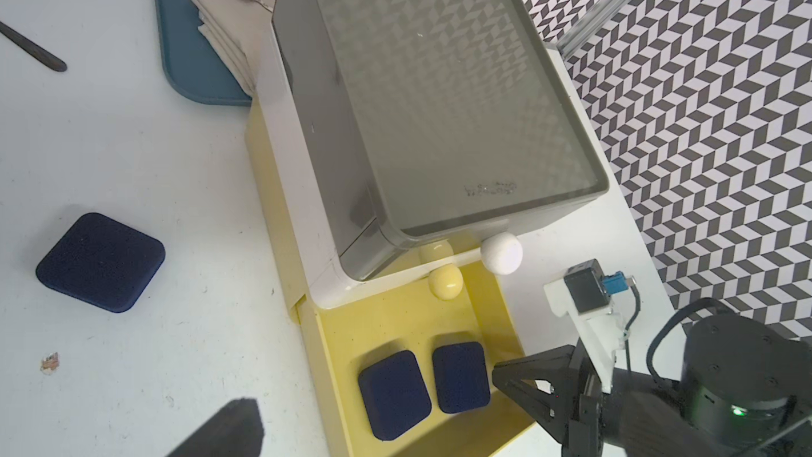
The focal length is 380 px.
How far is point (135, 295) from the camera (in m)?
0.287
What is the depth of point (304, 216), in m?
0.283
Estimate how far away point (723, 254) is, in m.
0.695
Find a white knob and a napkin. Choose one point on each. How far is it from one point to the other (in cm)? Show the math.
White knob: at (502, 251), depth ≈ 26.6 cm
Napkin: at (236, 20), depth ≈ 40.5 cm
Offset in the image plane ≈ 32.7 cm
Depth offset = 40.5 − 26.6 = 13.9 cm
Distance = √(offset in the image plane² + depth offset²) = √(32.7² + 13.9²) = 35.5 cm
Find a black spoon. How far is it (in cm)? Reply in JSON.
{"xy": [42, 56], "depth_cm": 31.9}
